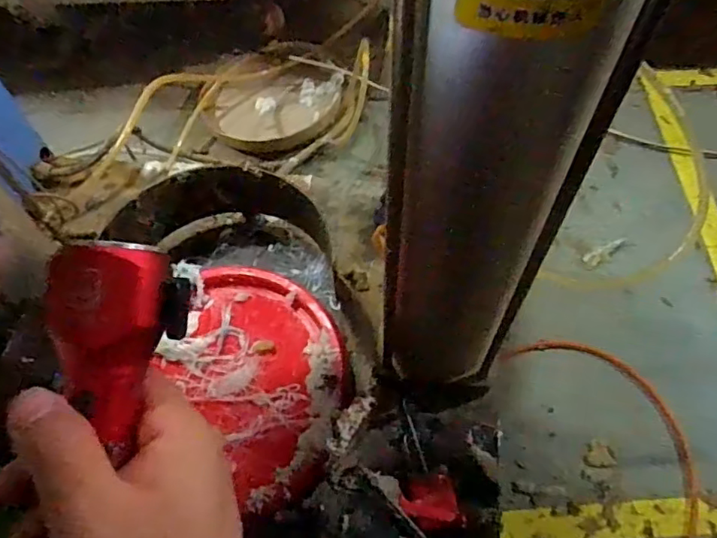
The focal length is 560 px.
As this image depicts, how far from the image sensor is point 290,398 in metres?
0.654

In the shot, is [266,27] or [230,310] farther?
[266,27]

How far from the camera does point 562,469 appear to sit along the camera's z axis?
0.821 metres

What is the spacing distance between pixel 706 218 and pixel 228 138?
2.955ft

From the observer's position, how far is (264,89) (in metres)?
1.180

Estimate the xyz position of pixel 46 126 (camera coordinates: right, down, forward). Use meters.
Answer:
(-0.689, -0.314, 1.247)

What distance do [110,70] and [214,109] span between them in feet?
0.948

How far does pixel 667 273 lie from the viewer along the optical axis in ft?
3.171

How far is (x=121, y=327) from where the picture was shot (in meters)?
0.226

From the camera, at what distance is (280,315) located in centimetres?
70.5

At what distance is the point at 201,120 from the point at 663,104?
91.6 cm

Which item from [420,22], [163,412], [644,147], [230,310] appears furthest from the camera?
[644,147]

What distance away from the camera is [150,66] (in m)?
1.263

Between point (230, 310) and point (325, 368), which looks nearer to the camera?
point (325, 368)

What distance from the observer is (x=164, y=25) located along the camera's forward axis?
1228 millimetres

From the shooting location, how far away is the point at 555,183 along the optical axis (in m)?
0.358

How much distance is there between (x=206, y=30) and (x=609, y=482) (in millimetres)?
1170

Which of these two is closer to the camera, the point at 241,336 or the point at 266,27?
the point at 241,336

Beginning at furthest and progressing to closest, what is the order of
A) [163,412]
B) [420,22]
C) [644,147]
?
[644,147]
[420,22]
[163,412]

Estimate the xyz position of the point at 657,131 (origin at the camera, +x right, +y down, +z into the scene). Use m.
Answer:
(0.571, -0.262, 1.079)

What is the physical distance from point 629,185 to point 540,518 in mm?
621

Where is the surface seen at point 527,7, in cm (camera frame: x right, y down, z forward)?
(7.2, -11.2, 24.3)

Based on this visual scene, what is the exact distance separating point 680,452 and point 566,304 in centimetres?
28.4
